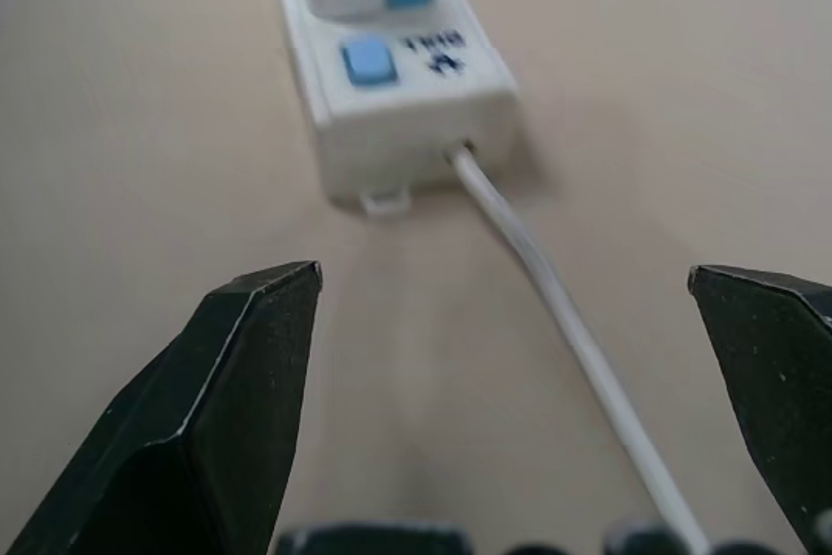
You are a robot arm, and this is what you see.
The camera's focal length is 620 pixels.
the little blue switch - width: 1.4 centimetres
